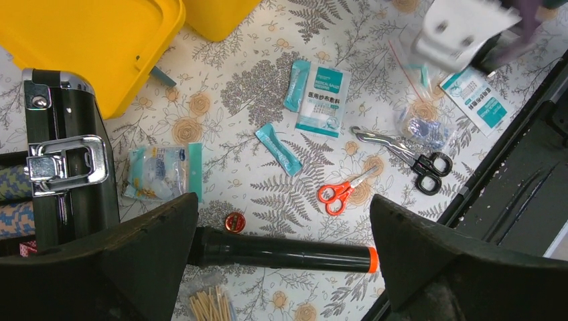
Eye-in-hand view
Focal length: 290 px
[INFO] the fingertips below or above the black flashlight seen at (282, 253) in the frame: above
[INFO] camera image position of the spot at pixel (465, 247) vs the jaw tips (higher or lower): lower
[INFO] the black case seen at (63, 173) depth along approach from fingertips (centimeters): 0.8
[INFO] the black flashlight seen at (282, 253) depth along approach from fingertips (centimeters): 5.6
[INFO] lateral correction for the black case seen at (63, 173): left
